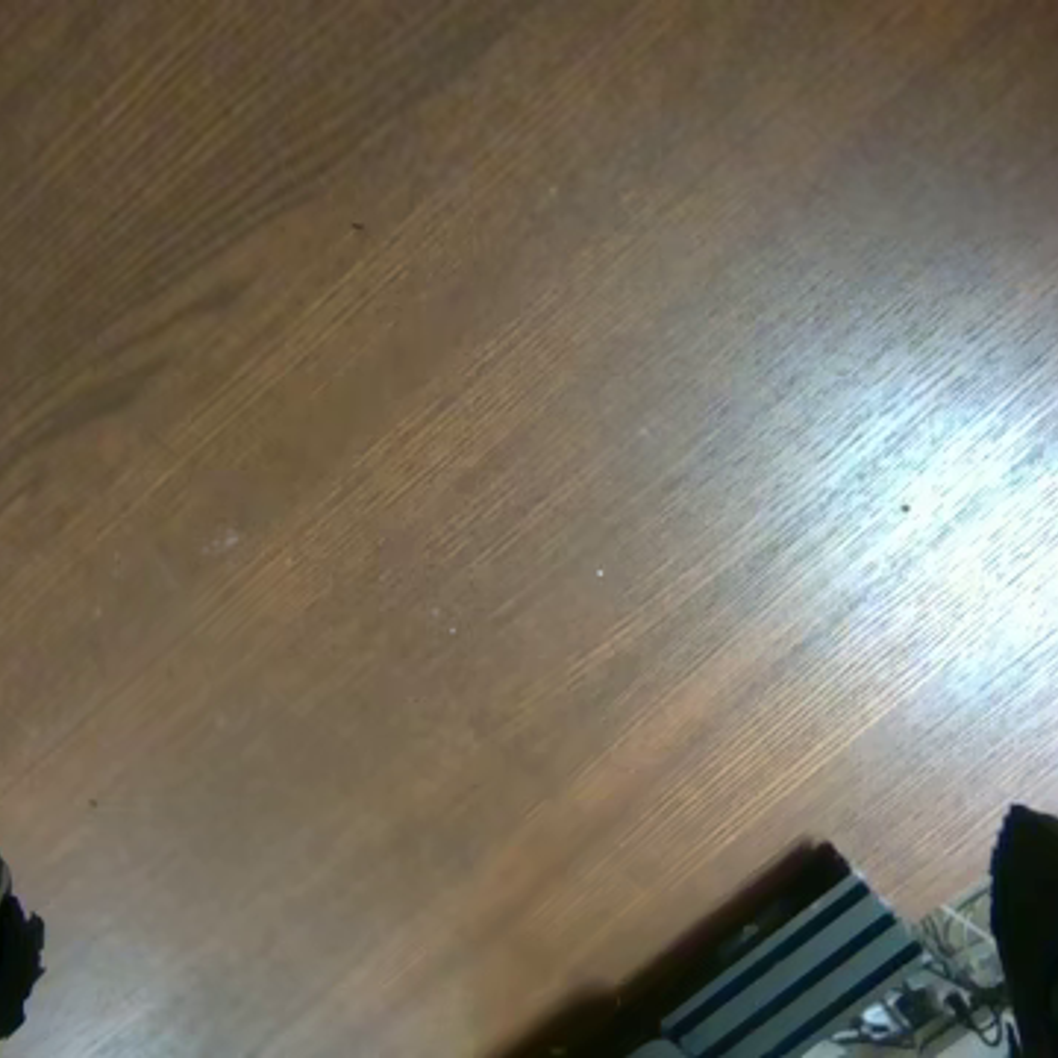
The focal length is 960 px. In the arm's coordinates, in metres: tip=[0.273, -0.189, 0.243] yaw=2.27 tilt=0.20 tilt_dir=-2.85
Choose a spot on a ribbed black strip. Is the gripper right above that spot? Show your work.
Ribbed black strip: at (730, 988)
Where the gripper would land: (411, 450)
Offset right in the image ≈ 0.129 m
Offset up in the image ≈ -0.225 m
Image right, in the arm's axes = (cos(yaw), sin(yaw)) = (cos(2.27), sin(2.27)) = (-0.644, 0.765)
Image up, in the arm's axes = (-sin(yaw), cos(yaw)) = (-0.765, -0.644)
Move = offset right · image right + offset up · image up = 0.129 · (-0.644, 0.765) + (-0.225) · (-0.765, -0.644) = (0.089, 0.244) m
Target = tip + move = (0.273, -0.189) + (0.089, 0.244) = (0.362, 0.055) m
Length of the move = √(0.089² + 0.244²) = 0.260 m
Lined up (within 0.02 m)? 0.260 ≥ 0.02, so no
